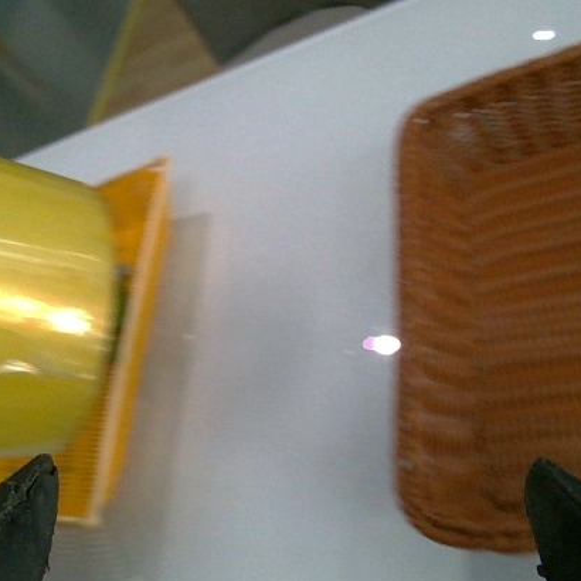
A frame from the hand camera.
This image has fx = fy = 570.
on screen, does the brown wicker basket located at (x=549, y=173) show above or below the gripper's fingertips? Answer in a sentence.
In the camera image, the brown wicker basket located at (x=549, y=173) is above the gripper's fingertips.
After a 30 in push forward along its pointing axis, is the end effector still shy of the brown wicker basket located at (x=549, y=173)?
no
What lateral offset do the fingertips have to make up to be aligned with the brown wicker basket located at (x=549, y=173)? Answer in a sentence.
The left/right displacement of the brown wicker basket located at (x=549, y=173) relative to the tool tip is 8.7 in to the right.
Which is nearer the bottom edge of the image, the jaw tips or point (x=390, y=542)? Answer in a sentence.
Point (x=390, y=542) is closer to the bottom edge than the jaw tips.
